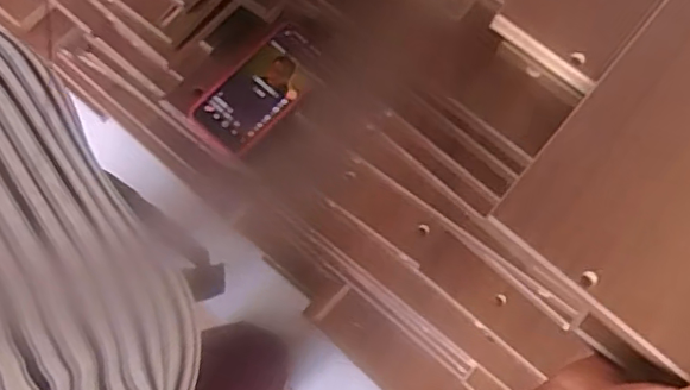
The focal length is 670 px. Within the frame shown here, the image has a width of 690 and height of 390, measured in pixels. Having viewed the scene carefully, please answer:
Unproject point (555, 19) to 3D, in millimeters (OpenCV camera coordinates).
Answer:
(155, -129, 497)

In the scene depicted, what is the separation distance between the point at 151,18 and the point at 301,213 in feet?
0.849

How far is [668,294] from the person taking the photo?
428 millimetres

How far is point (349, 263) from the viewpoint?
748mm

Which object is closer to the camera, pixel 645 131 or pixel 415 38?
pixel 645 131

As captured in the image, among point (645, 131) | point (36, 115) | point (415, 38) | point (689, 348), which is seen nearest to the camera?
point (36, 115)

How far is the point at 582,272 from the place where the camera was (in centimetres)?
42.7

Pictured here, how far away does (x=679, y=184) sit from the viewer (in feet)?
1.517

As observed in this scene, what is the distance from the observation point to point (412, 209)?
700 mm

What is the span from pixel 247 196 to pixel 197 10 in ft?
0.679

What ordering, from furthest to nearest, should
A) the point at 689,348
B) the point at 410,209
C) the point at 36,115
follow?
the point at 410,209 → the point at 689,348 → the point at 36,115

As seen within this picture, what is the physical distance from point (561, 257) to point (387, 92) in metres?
0.250

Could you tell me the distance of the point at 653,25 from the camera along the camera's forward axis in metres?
0.507

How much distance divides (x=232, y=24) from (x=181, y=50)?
0.299 feet

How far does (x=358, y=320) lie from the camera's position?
832mm

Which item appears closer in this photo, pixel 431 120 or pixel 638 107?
pixel 638 107

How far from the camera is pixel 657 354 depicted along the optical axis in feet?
1.359

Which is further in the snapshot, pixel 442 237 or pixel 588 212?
pixel 442 237

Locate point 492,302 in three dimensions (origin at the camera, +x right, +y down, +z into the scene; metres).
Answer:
(0.152, 0.111, 0.697)

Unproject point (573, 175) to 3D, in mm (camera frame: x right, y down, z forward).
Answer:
(154, -13, 455)

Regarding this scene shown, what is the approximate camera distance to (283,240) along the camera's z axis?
801mm

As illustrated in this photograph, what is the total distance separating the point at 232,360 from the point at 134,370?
48.1 cm

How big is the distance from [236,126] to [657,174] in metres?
0.425
